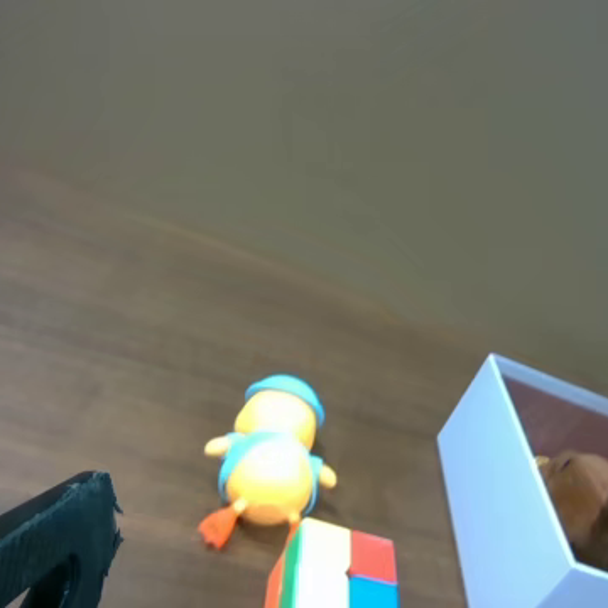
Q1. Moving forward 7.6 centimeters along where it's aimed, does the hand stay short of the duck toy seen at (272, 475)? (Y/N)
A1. Y

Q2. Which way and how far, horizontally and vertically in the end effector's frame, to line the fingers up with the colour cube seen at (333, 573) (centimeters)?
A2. You'd move 2 centimeters left and 15 centimeters down.

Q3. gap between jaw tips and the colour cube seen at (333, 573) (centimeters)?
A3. 18 centimeters from the fingertips.

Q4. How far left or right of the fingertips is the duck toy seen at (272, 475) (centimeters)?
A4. 6 centimeters left or so.

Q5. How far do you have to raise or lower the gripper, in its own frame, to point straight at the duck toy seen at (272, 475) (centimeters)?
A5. It's 14 centimeters down.

